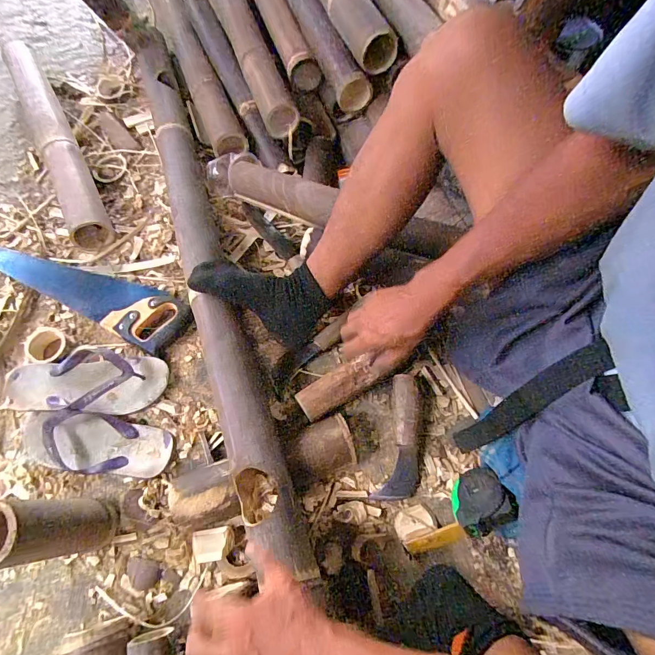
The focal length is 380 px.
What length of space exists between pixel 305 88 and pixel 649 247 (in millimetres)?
768

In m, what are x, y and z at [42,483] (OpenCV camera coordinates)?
(-0.450, 0.246, 0.550)

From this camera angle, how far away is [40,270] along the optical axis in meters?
0.708

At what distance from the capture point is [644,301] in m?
0.266

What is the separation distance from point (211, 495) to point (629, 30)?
608 millimetres

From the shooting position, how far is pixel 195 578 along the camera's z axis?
50.9 cm

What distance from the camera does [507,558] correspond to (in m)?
0.530

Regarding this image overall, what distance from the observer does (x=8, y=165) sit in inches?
32.75

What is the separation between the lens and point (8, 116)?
88.0 centimetres

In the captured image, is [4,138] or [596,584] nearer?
[596,584]

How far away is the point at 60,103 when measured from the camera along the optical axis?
0.909 metres

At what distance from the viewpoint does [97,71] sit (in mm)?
950

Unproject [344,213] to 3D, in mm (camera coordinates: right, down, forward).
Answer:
(21, -157, 539)

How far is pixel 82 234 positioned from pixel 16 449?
42.0cm

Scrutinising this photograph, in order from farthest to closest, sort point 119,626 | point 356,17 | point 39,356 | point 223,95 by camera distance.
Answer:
point 223,95 → point 356,17 → point 39,356 → point 119,626

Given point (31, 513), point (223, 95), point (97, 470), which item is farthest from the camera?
point (223, 95)

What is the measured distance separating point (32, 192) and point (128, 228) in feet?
0.805

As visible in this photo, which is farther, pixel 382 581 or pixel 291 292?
pixel 291 292

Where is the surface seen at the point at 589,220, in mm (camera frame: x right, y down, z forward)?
(243, -97, 373)

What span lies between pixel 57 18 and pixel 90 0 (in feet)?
1.258

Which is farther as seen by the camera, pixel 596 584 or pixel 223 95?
pixel 223 95

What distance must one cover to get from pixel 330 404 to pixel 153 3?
1.374 meters

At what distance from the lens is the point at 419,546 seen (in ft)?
1.677
